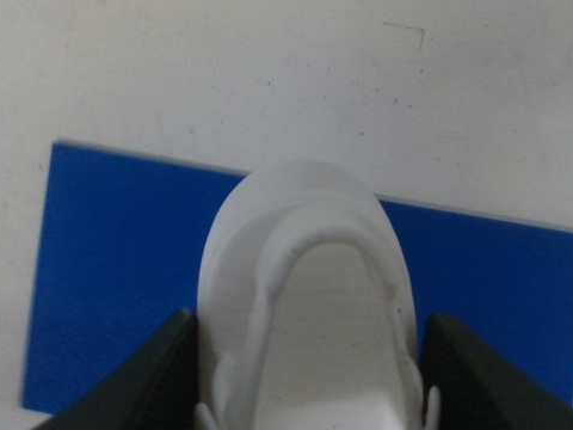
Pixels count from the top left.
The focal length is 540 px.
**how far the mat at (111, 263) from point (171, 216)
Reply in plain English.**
The direct distance between the mat at (111, 263) and point (171, 216) works out to 1.0 inches.

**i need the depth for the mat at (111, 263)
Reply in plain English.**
The estimated depth of the mat at (111, 263) from the camera is 7.3 inches.

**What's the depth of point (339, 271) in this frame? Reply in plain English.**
From the viewpoint of this photo, point (339, 271) is 4.5 inches away.

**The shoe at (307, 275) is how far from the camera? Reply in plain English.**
From the look of it, the shoe at (307, 275) is 4.5 inches from the camera.

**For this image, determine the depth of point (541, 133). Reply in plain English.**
Measured from the camera, point (541, 133) is 7.4 inches away.

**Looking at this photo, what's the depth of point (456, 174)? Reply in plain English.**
The estimated depth of point (456, 174) from the camera is 7.4 inches.

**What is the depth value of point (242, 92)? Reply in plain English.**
From where the picture was taken, point (242, 92) is about 7.4 inches away.

